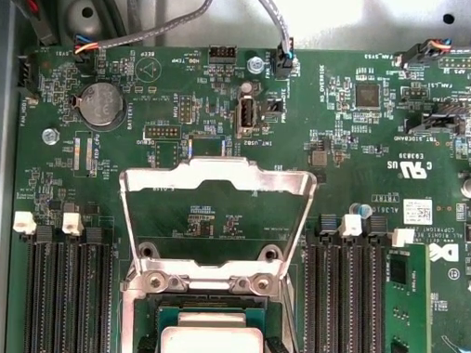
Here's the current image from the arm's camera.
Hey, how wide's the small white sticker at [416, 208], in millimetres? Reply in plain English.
That'd be about 13 mm.
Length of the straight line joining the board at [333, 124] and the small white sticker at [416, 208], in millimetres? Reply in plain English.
Somewhere around 54 mm.
